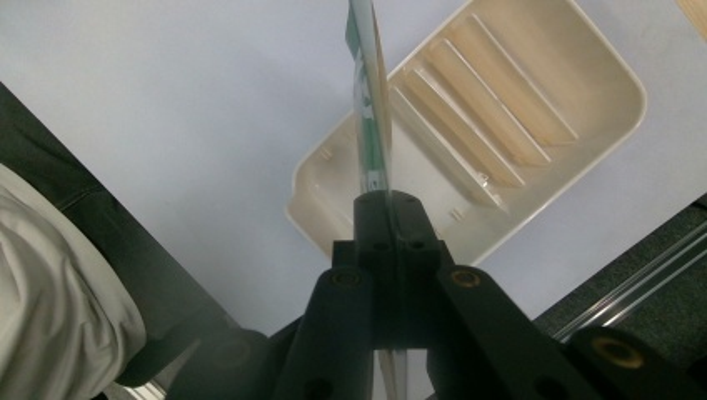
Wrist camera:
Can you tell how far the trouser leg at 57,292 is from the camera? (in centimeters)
Roughly 43.7cm

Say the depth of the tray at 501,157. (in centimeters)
Roughly 31.9cm

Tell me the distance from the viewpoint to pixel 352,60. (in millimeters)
Roughly 325mm

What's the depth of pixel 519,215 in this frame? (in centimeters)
Roughly 26.3cm

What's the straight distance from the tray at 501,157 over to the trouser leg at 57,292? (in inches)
Roughly 20.7in

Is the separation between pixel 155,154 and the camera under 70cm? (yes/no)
Yes

